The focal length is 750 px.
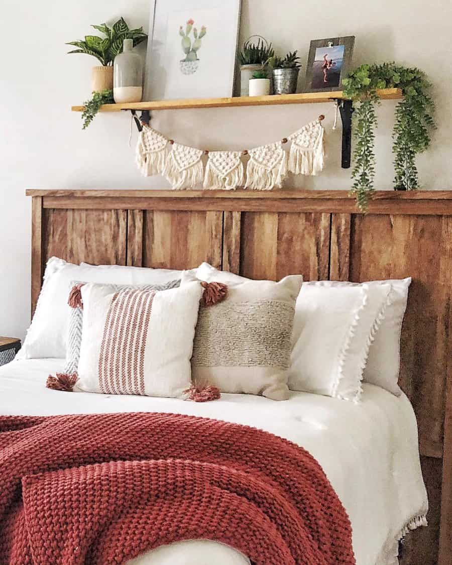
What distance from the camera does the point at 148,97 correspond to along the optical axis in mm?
3053

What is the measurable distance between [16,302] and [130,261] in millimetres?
701

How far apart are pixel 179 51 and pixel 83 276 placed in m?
0.97

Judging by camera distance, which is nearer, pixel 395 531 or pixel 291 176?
pixel 395 531

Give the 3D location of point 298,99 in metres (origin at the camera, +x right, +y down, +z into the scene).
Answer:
(0.26, -0.66, 2.68)

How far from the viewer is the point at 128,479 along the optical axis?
1.39 m

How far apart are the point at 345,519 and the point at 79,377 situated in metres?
1.04

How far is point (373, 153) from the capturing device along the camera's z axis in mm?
2721

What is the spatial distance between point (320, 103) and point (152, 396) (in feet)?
4.16

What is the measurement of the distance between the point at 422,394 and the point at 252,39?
4.84ft

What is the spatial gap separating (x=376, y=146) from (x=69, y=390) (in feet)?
4.54

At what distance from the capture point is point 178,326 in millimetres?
2332

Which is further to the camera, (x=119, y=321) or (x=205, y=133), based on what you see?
(x=205, y=133)

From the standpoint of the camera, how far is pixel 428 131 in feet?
8.57

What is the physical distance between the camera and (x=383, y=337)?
8.10 ft

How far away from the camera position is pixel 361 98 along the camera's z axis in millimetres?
2580

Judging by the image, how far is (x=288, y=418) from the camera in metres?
2.04

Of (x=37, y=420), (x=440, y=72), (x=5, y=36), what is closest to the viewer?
(x=37, y=420)

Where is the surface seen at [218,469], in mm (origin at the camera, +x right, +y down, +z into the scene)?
(-15, 373, 1491)

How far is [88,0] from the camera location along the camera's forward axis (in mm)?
3186

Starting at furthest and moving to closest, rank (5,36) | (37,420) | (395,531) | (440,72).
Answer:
1. (5,36)
2. (440,72)
3. (395,531)
4. (37,420)

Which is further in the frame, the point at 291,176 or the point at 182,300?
the point at 291,176

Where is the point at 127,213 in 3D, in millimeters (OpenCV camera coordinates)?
(-404, -285, 3072)
